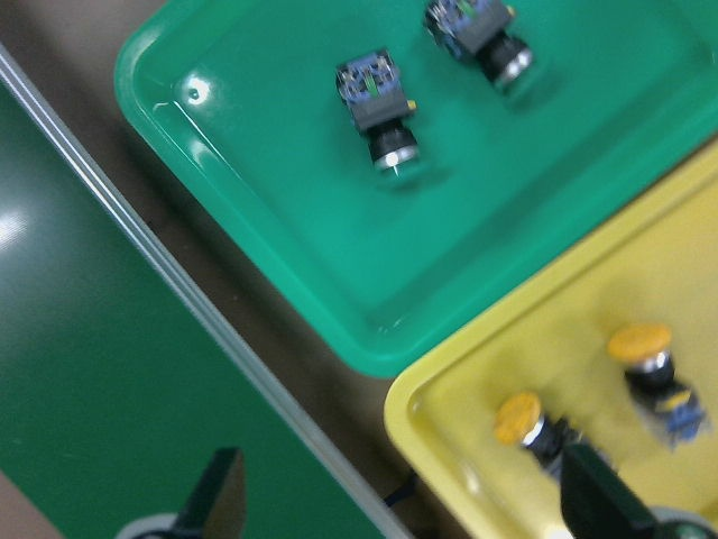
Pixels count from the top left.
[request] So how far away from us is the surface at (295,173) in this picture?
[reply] 34.8cm
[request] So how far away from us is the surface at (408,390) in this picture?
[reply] 31.8cm
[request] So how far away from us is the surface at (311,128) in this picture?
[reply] 34.4cm
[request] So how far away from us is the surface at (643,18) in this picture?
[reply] 32.2cm
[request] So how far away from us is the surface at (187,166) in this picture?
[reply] 31.9cm
